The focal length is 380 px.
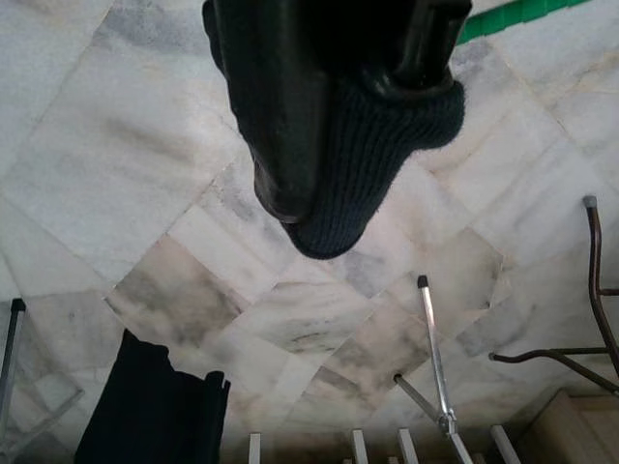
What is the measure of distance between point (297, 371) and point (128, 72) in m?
0.914

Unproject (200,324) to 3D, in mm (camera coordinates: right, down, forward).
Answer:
(-289, 226, 1033)

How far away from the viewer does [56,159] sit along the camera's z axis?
2.436ft

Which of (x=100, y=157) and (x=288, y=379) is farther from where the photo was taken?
(x=288, y=379)

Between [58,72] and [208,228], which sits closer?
[58,72]

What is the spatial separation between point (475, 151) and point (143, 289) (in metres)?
0.828

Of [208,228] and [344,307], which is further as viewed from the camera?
[344,307]

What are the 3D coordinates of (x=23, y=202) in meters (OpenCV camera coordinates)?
(-0.587, -0.077, 0.789)

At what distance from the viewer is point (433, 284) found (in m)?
1.014

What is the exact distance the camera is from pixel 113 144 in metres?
0.735

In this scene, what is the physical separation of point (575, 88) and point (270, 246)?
70.8cm

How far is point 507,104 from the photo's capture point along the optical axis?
0.756 meters

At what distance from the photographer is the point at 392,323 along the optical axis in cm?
109.2

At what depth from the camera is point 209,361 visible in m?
1.124

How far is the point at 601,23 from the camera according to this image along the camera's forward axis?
27.21 inches

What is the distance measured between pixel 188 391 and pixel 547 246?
3.220 ft

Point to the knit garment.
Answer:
[363, 164]

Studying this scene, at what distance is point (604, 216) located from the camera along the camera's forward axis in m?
0.943
